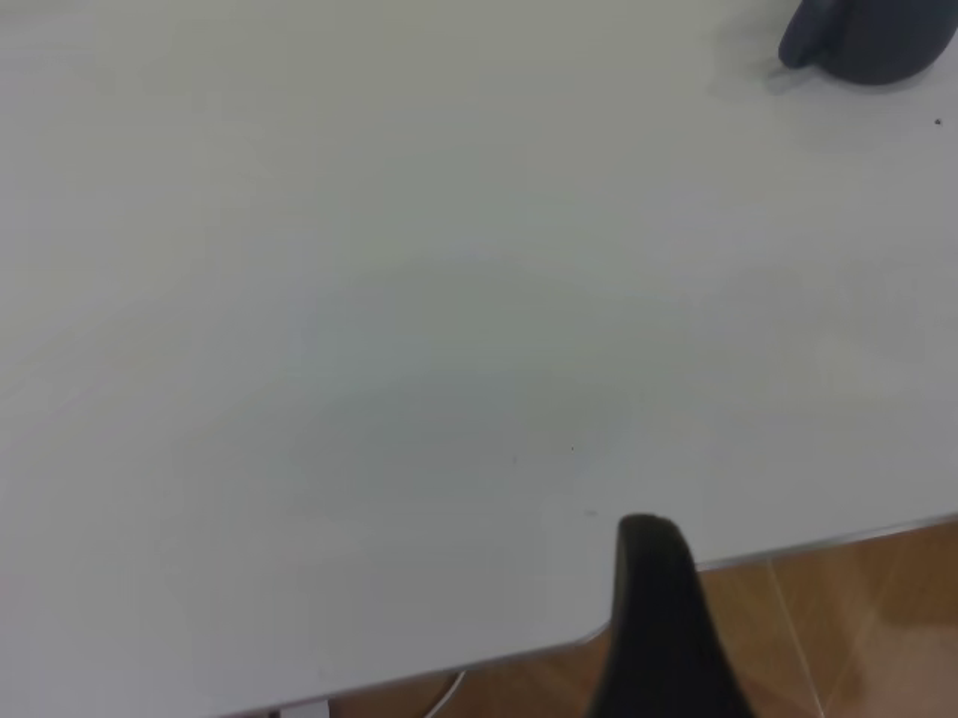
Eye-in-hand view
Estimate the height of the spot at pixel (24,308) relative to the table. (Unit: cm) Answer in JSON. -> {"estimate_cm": 0.0}
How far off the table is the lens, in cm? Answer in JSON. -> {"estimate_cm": 47.8}
